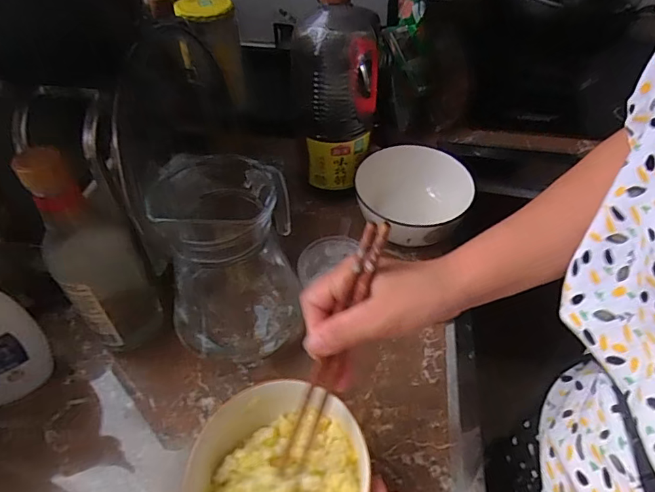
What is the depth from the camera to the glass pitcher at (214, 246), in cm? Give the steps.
Edge pixels: (227, 154), (227, 361)
Real size across the view ≈ 20.5 cm
Size in pixels = 361 − 154 = 207 px
Focal length ≈ 460 px
Distance = focal length × real size / size in pixels = 460 × 20.5 / 207 = 45.6 cm
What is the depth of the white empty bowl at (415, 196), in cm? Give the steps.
Edge pixels: (356, 194), (475, 194)
Real size across the view ≈ 15.9 cm
Size in pixels = 475 − 356 = 119 px
Distance = focal length × real size / size in pixels = 460 × 15.9 / 119 = 61.5 cm
